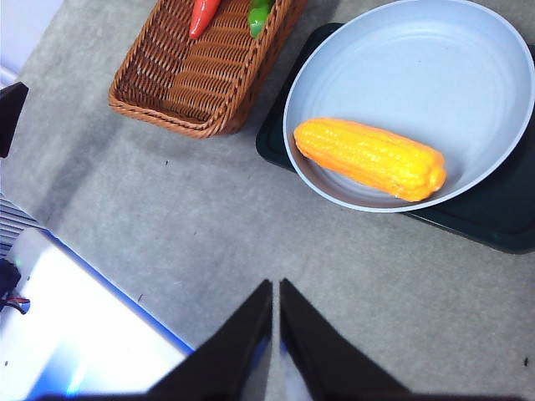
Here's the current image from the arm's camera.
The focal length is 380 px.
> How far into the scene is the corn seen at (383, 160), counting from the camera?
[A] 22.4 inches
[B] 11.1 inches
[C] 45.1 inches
B
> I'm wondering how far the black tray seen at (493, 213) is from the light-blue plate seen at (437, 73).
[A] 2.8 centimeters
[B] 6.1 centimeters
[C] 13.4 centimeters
C
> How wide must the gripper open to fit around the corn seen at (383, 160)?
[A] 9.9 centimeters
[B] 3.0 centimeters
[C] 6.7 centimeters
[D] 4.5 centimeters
D
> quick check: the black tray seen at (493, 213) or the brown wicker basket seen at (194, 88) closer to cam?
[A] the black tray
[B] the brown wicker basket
A
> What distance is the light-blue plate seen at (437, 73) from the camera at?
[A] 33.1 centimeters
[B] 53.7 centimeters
A
